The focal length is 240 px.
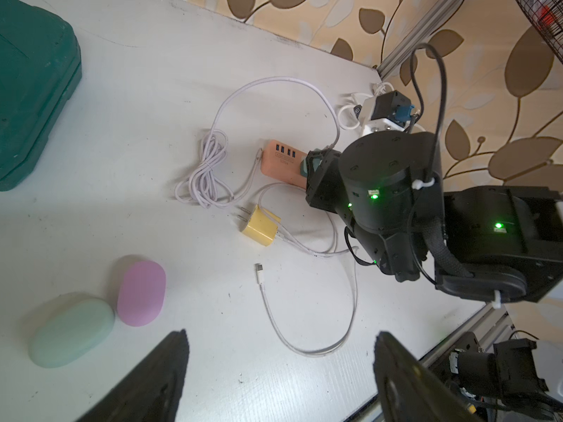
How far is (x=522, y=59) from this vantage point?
1.806 feet

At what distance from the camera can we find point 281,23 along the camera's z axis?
575 mm

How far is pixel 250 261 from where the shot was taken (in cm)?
32.6

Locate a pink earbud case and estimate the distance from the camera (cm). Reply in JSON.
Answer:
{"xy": [141, 292], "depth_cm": 23.5}

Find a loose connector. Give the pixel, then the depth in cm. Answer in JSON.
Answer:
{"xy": [259, 269], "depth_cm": 32.3}

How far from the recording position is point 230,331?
282mm

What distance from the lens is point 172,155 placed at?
327mm

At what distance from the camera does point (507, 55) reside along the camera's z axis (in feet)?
1.87

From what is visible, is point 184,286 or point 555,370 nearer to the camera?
point 184,286

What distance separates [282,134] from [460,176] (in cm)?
56.1

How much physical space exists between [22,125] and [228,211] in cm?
21.7

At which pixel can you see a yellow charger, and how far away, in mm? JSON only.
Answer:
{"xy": [260, 226], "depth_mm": 323}

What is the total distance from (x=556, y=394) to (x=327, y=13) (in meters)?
0.78

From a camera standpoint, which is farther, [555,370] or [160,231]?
[555,370]

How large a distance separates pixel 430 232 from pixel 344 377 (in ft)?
0.80

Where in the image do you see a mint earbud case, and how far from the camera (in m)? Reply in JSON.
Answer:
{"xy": [72, 330], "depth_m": 0.200}

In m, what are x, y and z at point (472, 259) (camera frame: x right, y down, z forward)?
(0.156, 0.037, 0.192)

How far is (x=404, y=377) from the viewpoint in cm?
7.2

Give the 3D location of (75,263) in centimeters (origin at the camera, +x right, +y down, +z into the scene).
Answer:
(-20.8, 5.0, 23.7)

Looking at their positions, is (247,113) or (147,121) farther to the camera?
(247,113)

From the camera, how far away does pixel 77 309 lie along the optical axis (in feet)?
0.68
